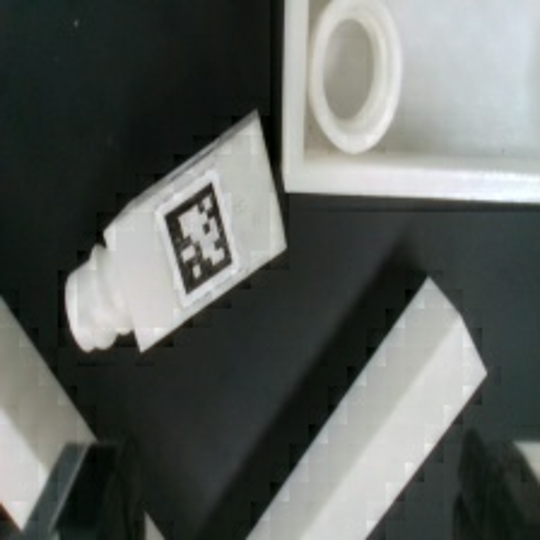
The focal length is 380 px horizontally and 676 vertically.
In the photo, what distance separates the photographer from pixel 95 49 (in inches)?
6.27

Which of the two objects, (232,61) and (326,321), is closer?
(232,61)

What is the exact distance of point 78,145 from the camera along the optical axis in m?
0.165

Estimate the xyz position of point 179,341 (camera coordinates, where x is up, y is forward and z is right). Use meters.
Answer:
(-0.020, 0.182, -0.045)

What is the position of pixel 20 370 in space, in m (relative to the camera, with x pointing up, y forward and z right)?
(-0.025, 0.160, -0.106)

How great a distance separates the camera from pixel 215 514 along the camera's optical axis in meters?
0.198

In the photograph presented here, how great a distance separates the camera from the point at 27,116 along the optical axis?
0.162 m

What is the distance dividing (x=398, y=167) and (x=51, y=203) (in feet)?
0.485

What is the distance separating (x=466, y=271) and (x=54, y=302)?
194 mm

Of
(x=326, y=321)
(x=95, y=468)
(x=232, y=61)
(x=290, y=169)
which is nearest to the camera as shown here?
(x=95, y=468)

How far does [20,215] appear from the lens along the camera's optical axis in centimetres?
16.9

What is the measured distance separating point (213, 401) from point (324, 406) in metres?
0.055

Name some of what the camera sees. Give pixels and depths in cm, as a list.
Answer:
- leg (184,235): 14.5 cm

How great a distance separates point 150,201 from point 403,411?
0.113 m

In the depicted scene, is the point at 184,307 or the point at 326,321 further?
the point at 326,321

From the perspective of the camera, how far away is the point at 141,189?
0.169 metres

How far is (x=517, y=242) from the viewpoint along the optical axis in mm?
183

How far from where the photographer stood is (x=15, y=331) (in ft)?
0.547
